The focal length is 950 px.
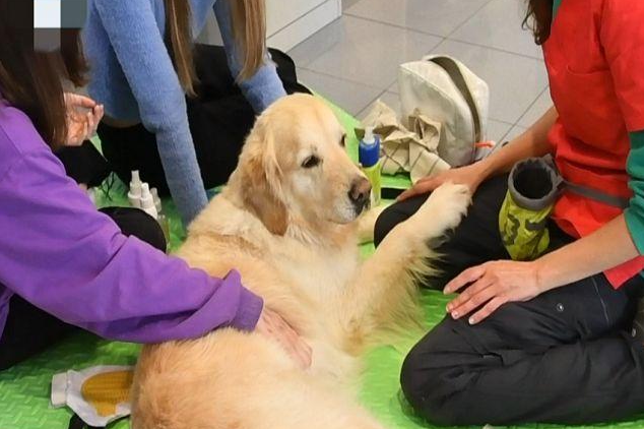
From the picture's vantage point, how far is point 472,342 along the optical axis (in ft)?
6.01

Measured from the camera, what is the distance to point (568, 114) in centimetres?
185

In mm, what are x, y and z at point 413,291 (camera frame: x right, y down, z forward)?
(203, 168, 2113)

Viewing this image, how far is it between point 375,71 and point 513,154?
122cm

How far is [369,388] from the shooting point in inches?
79.0

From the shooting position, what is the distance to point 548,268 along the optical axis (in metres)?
1.78

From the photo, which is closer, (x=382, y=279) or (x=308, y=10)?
(x=382, y=279)

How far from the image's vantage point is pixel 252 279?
6.11 feet

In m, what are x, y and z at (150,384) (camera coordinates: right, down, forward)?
(-0.29, 0.28, 1.61)

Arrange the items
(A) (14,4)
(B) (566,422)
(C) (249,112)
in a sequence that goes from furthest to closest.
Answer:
(C) (249,112) → (B) (566,422) → (A) (14,4)

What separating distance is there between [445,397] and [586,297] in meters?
0.33

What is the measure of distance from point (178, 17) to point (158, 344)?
0.83 meters

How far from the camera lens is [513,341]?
1837mm

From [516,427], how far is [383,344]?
347mm

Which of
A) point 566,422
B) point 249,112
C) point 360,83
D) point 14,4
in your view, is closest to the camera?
point 14,4

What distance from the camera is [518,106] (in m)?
3.05

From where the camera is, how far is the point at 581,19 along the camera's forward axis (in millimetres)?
1726

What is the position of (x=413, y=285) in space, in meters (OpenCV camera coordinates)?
(0.20, 0.15, 2.12)

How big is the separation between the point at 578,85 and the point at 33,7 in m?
0.98

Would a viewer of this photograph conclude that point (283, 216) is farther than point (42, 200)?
Yes

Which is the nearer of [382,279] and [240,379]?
[240,379]

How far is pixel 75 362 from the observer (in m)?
2.09

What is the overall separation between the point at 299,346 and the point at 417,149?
922 millimetres
